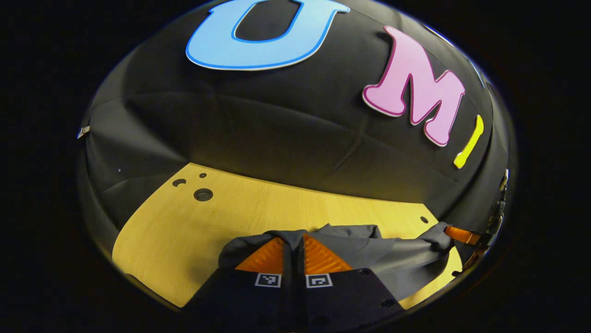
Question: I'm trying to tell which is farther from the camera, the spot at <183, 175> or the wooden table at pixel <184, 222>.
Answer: The spot at <183, 175> is the more distant one.

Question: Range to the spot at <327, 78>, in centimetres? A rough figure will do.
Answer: Around 22 centimetres.

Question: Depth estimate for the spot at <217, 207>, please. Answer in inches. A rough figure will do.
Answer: That's 12 inches.

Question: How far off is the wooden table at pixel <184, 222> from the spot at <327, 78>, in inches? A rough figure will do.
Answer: It comes to 17 inches.

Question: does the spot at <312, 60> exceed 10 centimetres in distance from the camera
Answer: yes

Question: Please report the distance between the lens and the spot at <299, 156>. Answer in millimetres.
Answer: About 351 millimetres from the camera.

